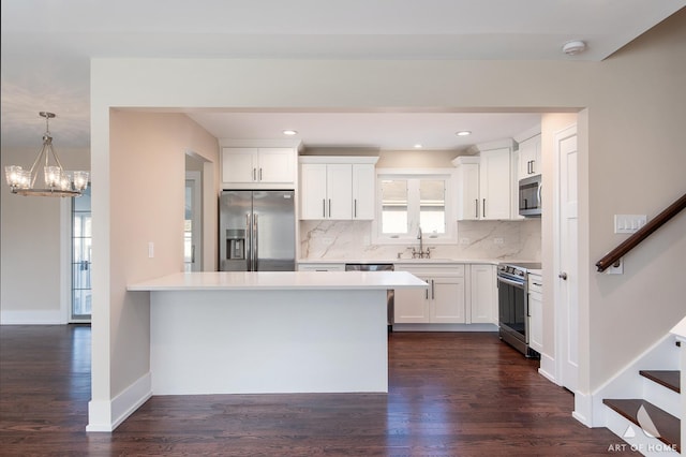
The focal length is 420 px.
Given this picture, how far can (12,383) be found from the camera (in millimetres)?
3424

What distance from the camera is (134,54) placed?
2625mm

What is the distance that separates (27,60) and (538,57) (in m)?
3.29

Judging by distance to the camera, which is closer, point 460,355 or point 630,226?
point 630,226

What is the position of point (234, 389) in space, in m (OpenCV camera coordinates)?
(-0.83, 1.23, 3.19)

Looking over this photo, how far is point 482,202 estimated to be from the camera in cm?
514

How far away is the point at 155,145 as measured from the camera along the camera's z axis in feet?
10.6

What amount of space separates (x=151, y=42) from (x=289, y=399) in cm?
255

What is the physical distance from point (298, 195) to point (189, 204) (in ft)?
4.90

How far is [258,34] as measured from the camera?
7.83 ft

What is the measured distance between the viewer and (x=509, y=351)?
4.24 m

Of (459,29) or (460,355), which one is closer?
(459,29)

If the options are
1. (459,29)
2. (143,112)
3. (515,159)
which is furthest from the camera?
(515,159)

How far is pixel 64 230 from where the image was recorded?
546 centimetres

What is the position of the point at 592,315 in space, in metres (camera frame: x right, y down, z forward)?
(1.58, 0.55, 2.64)

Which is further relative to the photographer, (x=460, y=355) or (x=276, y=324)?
(x=460, y=355)

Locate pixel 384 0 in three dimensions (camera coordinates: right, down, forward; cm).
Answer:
(20, -113, 207)

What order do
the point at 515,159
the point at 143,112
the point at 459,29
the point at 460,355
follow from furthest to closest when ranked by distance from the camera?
1. the point at 515,159
2. the point at 460,355
3. the point at 143,112
4. the point at 459,29

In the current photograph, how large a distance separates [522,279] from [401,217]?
1914mm

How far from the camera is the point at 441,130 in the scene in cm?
448

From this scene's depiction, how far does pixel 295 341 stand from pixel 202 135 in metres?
2.39

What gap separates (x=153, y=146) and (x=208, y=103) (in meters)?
0.81

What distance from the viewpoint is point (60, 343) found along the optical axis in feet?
14.9
